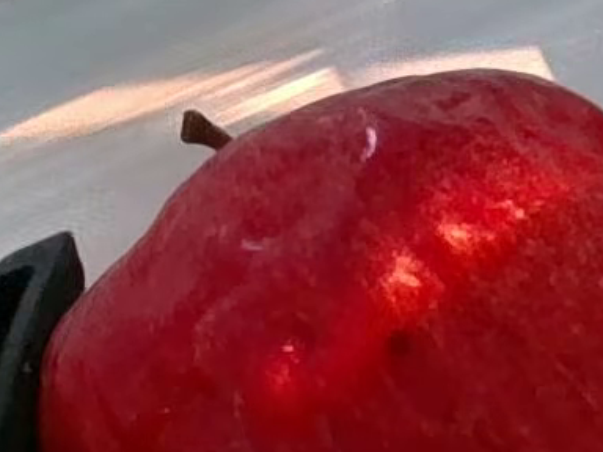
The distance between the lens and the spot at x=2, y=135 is 18.4 centimetres.
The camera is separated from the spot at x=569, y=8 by 19.4 centimetres.
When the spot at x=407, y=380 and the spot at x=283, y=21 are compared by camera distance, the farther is the spot at x=283, y=21.
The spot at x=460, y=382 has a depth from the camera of 7.6 centimetres.
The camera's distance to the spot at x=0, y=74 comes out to 18.3 centimetres.
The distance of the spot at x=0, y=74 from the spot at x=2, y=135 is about 1.1 centimetres.
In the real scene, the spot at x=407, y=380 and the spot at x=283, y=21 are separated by 12.3 centimetres, point to point.
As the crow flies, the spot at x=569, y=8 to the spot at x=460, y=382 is 13.4 centimetres.
